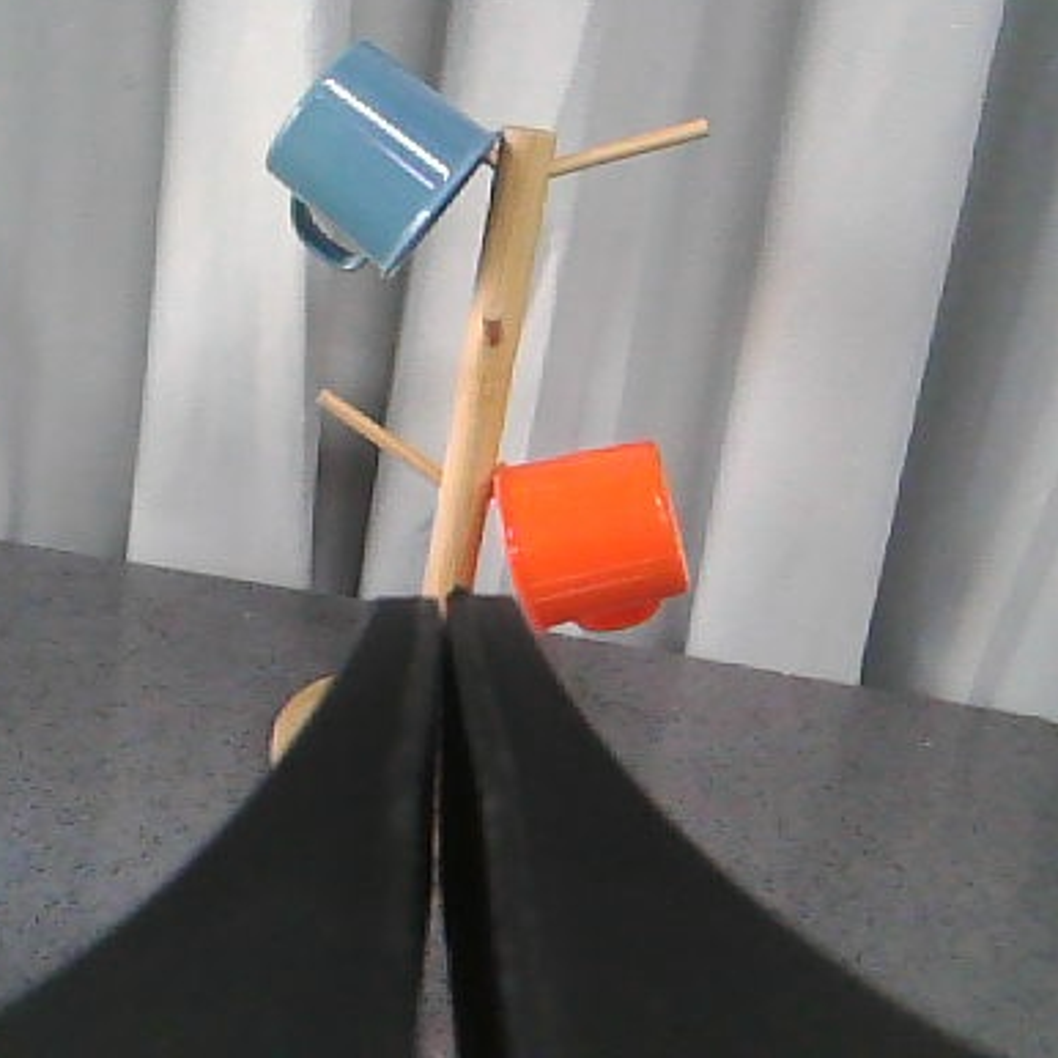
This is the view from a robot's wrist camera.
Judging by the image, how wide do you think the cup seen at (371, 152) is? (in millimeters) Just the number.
69

